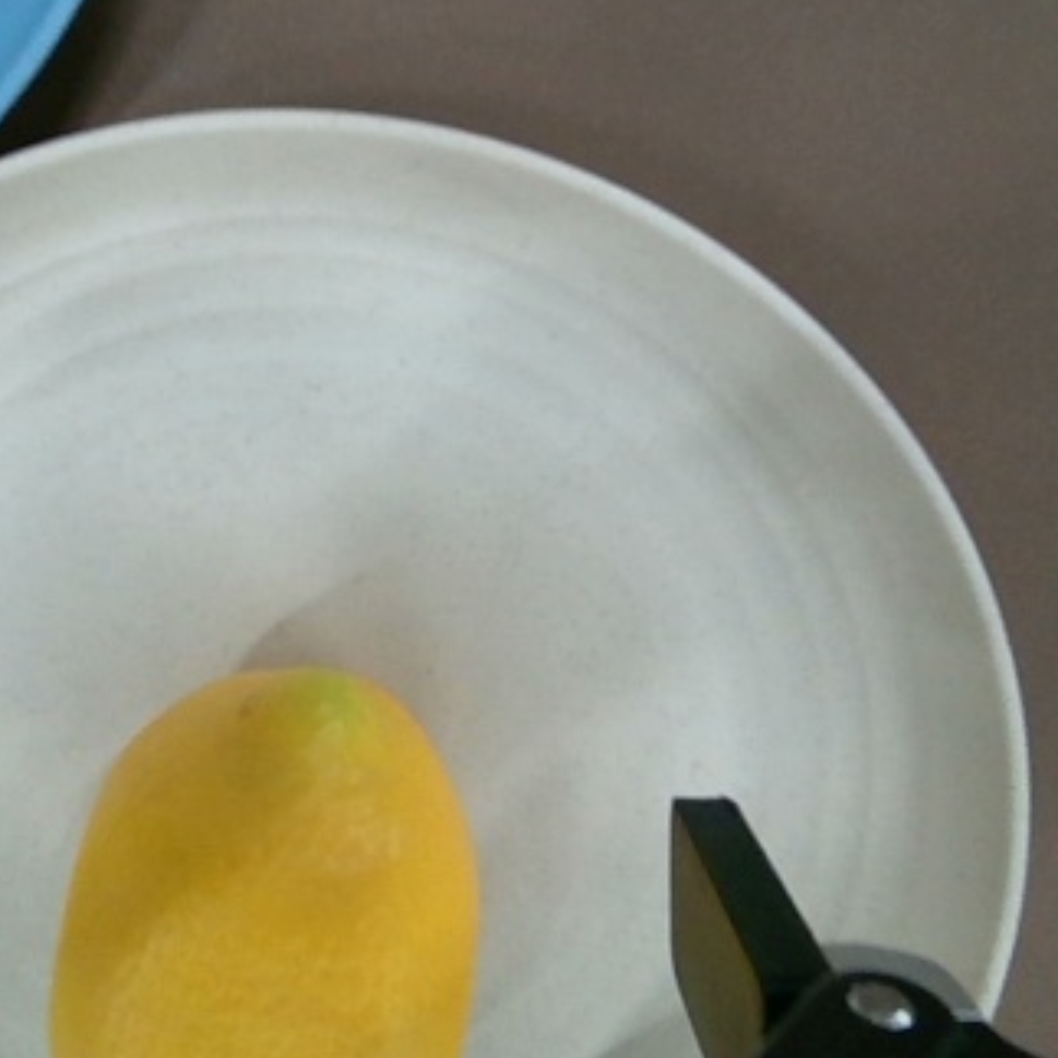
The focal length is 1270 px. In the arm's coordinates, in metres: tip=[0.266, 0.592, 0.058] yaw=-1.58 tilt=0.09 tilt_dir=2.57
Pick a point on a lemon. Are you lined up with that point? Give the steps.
Lemon: at (276, 899)
Spot straight below the gripper: (301, 808)
Offset right in the picture ≈ -0.003 m
Offset up in the picture ≈ -0.009 m
Picture right, in the arm's axes = (cos(yaw), sin(yaw)) = (cos(-1.58), sin(-1.58)) = (-0.009, -1.000)
Picture up, in the arm's axes = (-sin(yaw), cos(yaw)) = (1.000, -0.009)
Move = offset right × picture right + offset up × picture up = -0.003 × (-0.009, -1.000) + (-0.009) × (1.000, -0.009) = (-0.009, 0.003) m
New position = tip + move = (0.266, 0.592) + (-0.009, 0.003) = (0.257, 0.595) m
Distance to move = √((-0.009)² + 0.003²) = 0.009 m
Lined up (within 0.02 m)? 0.009 < 0.02, so yes
